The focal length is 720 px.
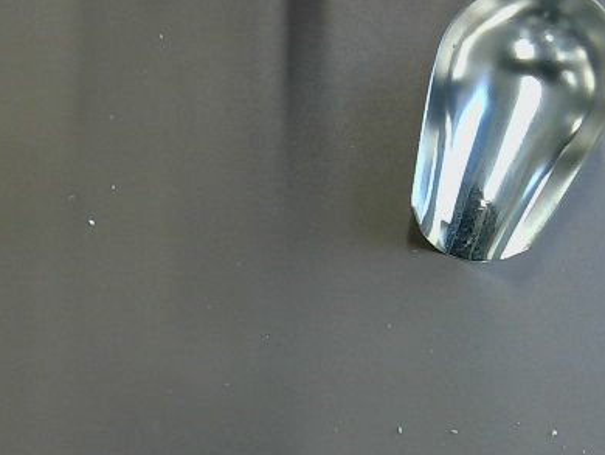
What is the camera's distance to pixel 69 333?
39.4cm

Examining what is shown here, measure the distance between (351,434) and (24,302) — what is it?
19.5cm

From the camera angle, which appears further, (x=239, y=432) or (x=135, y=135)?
(x=135, y=135)

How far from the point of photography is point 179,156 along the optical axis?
417mm

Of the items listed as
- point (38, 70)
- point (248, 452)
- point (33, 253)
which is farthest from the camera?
point (38, 70)

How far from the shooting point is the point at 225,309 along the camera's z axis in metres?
0.393

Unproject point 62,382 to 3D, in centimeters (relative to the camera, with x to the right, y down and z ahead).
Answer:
(-13.0, 8.4, 38.7)

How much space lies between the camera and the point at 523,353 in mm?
380

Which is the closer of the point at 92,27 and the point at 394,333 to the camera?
the point at 394,333

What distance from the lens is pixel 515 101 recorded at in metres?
0.389

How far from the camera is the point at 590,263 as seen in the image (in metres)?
0.390

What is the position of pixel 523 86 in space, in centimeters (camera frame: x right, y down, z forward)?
(11.9, -7.6, 39.1)

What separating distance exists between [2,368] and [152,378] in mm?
83

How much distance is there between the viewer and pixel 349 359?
1.257 feet

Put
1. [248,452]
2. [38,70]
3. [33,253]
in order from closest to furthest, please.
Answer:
[248,452], [33,253], [38,70]

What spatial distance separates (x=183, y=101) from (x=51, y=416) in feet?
0.630

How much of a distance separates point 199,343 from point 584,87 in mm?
247

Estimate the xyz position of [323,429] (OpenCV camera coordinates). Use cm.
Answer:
(1.1, 10.7, 37.4)

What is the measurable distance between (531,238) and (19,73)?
309 mm

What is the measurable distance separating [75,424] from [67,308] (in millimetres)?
64

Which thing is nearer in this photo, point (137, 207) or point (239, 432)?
point (239, 432)

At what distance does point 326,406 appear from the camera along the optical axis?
377 mm

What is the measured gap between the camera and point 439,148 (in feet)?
1.259
